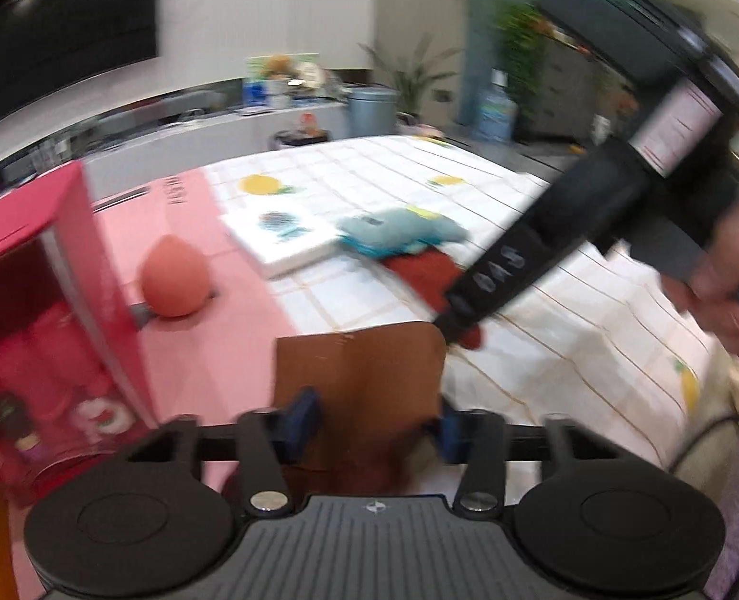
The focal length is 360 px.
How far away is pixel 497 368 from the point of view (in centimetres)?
18.7

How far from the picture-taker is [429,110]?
7.050 feet

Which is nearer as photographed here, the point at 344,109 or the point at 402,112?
the point at 344,109

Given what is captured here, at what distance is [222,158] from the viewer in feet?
4.637

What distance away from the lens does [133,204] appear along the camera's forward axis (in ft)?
1.178

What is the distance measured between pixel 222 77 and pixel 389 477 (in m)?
1.881

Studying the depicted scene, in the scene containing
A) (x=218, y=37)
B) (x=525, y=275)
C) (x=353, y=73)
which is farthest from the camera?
(x=353, y=73)

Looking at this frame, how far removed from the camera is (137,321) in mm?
203

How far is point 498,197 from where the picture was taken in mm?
373

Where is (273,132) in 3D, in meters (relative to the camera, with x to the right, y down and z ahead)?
(-0.446, -0.779, 1.472)

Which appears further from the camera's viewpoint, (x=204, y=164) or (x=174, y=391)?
(x=204, y=164)

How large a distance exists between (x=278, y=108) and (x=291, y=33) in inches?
17.68

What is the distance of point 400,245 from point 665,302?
0.243 m

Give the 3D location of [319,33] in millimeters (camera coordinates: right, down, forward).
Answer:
(-276, -1433, 1501)

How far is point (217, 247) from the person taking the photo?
0.279 m

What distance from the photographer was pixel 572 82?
2.279 metres

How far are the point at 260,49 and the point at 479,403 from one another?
1910mm

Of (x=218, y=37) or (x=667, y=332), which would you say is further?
(x=218, y=37)

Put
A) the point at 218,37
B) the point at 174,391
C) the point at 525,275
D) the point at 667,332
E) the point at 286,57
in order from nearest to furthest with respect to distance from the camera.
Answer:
1. the point at 525,275
2. the point at 174,391
3. the point at 667,332
4. the point at 218,37
5. the point at 286,57

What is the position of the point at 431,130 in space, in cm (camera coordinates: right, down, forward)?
(28.0, -77.7, 147.1)

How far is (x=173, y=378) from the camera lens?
0.174 m

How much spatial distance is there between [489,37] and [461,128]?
2.599ft

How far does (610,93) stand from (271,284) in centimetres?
415.1
